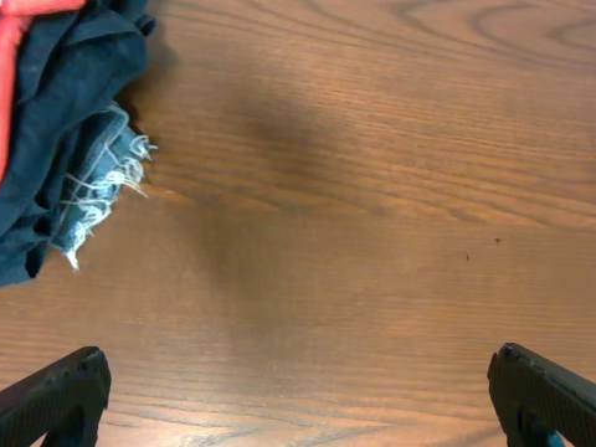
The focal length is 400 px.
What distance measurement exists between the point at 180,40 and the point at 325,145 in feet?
0.591

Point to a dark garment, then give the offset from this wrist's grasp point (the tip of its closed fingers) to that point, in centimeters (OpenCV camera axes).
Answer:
[49, 148], offset (-15.9, -8.2, 16.2)

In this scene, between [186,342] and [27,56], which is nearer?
[27,56]

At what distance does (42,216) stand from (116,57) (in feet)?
0.395

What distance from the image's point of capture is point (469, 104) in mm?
428

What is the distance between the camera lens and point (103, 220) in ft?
1.118

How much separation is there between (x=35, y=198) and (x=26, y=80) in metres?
0.072

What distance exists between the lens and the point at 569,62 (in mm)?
464

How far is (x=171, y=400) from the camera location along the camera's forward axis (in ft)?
1.017

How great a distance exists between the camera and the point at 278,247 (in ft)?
1.166

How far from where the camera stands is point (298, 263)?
1.161ft

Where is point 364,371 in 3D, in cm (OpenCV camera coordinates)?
(5.6, 12.4, 33.5)

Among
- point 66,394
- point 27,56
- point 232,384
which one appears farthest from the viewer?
point 232,384

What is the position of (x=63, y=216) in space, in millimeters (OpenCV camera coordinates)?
(-180, -5, 310)

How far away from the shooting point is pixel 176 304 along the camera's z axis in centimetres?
33.0

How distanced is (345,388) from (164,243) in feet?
0.633

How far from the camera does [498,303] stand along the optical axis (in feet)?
1.210

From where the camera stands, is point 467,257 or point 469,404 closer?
point 469,404
